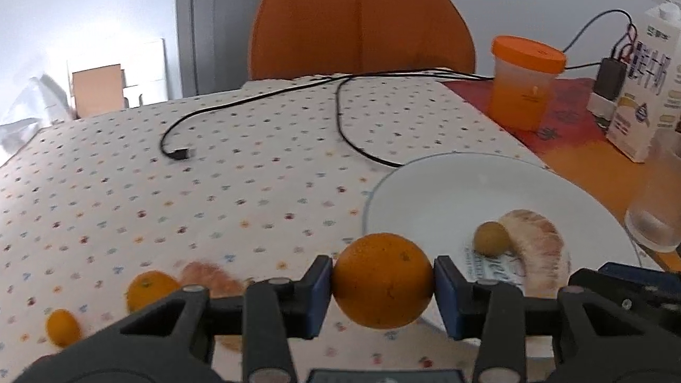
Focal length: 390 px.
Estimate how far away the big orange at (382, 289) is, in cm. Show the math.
Actual size ~ 3.4 cm
Edge pixels: (382, 233), (382, 328)
Size in the image = 328 - 233 = 95 px
Distance from the camera = focal length * actual size / size in the image = 390 * 3.4 / 95 = 14.0 cm
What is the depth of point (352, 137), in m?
0.417
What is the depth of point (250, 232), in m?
0.282
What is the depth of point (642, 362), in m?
0.055
